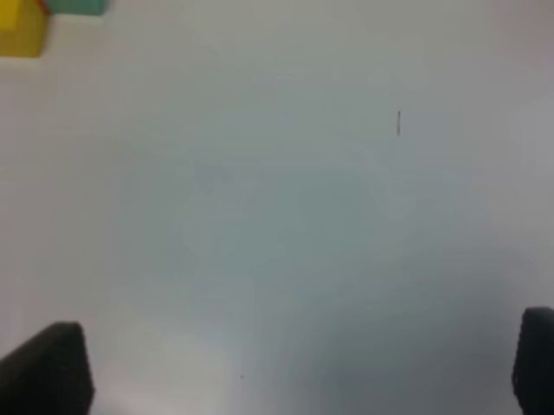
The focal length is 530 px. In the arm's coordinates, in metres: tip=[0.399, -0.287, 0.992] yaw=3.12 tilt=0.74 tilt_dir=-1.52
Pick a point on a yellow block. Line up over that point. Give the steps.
Yellow block: pixel (21, 30)
Going straight down, the gripper lands at: (294, 376)
Offset right in the picture ≈ -0.192 m
Offset up in the picture ≈ 0.238 m
Picture right, in the arm's axes = (cos(yaw), sin(yaw)) = (cos(3.12), sin(3.12)) = (-1.000, 0.022)
Picture up, in the arm's axes = (-sin(yaw), cos(yaw)) = (-0.022, -1.000)
Move = offset right × picture right + offset up × picture up = -0.192 × (-1.000, 0.022) + 0.238 × (-0.022, -1.000) = (0.187, -0.242) m
Target = tip + move = (0.399, -0.287) + (0.187, -0.242) = (0.586, -0.529) m
Distance to move = √(0.187² + (-0.242)²) = 0.306 m
Already lined up (within 0.02 m)? 0.306 ≥ 0.02, so no
